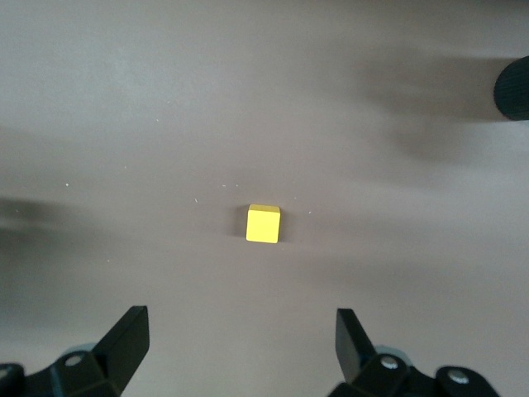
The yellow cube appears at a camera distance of 50.1 centimeters.
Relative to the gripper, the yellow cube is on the right.
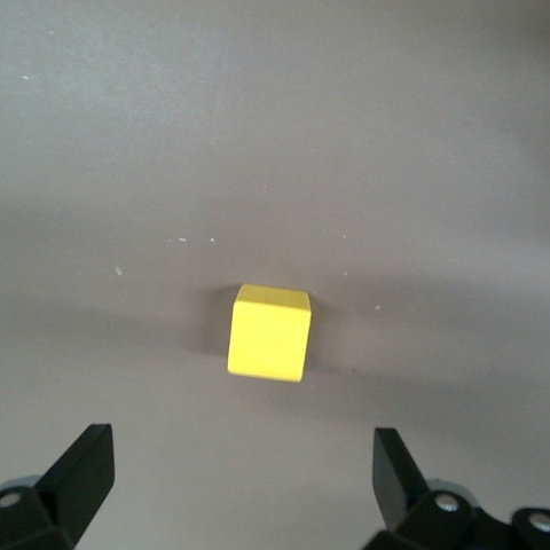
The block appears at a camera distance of 28.8 centimeters.
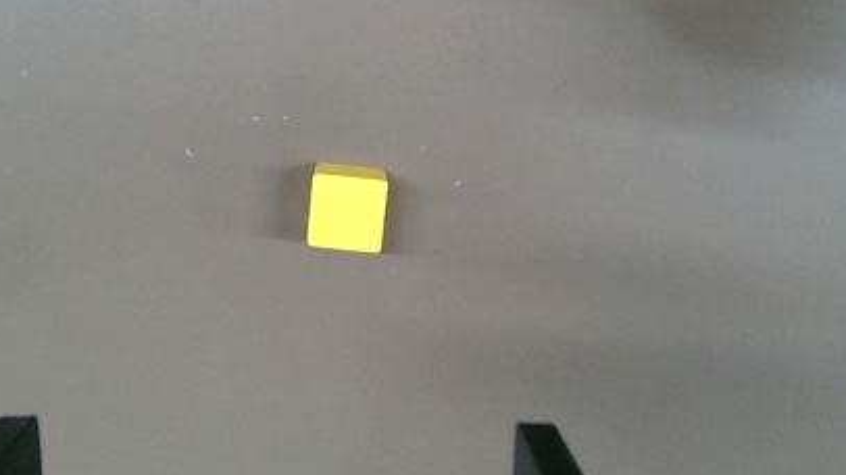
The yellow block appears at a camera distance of 53.6 centimeters.
